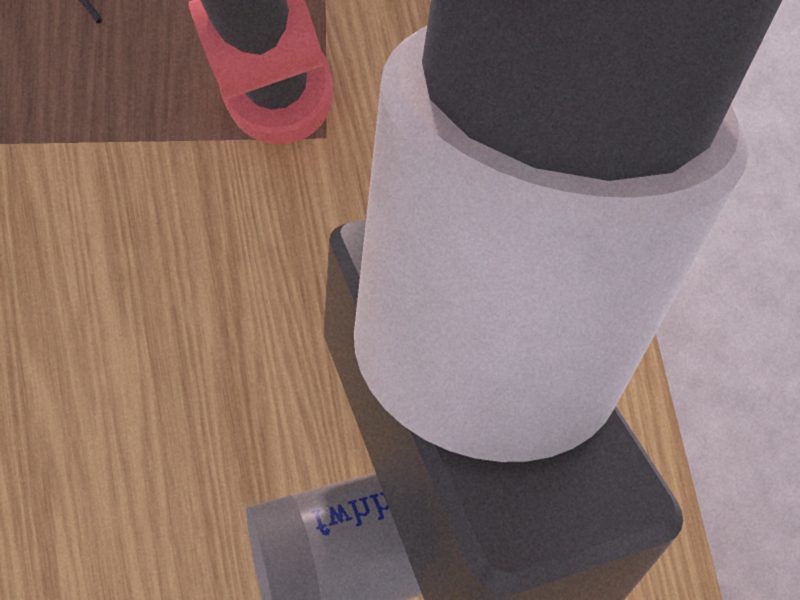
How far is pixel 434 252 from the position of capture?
0.464 feet

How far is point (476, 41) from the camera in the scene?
12.1 cm

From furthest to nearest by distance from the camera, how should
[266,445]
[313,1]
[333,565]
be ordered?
[313,1]
[266,445]
[333,565]

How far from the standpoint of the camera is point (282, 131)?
0.66 m

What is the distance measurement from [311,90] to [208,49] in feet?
0.42

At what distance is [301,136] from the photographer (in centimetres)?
67.8

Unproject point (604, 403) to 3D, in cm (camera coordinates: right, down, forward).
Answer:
(4.6, 2.3, 17.3)

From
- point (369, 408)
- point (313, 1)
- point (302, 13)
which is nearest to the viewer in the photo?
point (369, 408)

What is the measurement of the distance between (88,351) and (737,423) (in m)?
1.06

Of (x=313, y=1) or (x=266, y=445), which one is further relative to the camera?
(x=313, y=1)

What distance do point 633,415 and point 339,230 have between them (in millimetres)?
494

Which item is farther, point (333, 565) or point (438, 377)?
point (333, 565)

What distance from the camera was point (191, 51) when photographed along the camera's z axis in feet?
2.30

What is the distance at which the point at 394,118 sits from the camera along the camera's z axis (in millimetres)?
137

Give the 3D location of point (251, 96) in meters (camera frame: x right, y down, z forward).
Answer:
(-0.125, -0.171, 0.643)

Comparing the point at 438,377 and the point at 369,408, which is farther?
the point at 369,408

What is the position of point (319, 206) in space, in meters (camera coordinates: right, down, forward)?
(-0.072, -0.083, 0.682)

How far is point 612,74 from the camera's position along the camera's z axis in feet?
0.37

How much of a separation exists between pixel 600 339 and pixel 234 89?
0.48m

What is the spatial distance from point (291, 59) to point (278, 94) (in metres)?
0.07

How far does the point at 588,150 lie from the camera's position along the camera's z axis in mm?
124

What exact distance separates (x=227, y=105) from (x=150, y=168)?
0.308ft

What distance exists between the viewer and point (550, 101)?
0.389 ft
